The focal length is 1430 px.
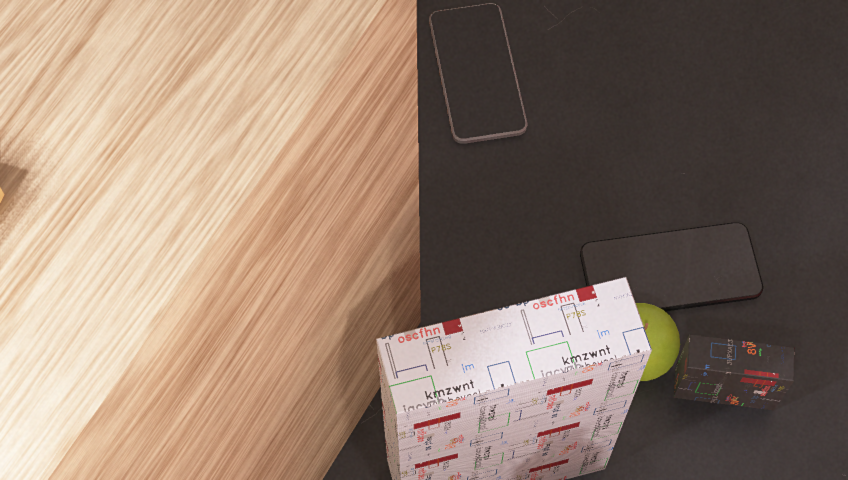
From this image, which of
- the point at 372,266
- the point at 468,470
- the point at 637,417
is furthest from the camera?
the point at 637,417

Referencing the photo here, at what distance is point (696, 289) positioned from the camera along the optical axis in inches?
51.39

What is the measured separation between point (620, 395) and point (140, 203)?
1.475 ft

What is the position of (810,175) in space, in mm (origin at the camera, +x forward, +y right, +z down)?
(1365, 369, -62)

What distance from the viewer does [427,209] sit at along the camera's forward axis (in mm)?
1350

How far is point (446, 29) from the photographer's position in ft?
4.683

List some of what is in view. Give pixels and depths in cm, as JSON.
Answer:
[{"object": "phone", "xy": [477, 73], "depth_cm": 140.5}]

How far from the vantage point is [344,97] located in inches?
31.92

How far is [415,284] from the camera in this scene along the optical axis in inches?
47.57

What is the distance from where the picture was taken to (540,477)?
47.58 inches

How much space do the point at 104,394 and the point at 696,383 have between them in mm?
661

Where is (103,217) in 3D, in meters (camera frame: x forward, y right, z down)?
(0.740, -0.166, -0.012)

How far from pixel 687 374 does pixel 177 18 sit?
603 mm

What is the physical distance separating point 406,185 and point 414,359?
0.430 feet

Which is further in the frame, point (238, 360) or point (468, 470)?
point (468, 470)

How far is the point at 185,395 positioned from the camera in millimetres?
804

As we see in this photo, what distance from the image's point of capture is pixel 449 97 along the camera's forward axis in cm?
139.4

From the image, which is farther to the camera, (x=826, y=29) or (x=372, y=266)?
(x=826, y=29)
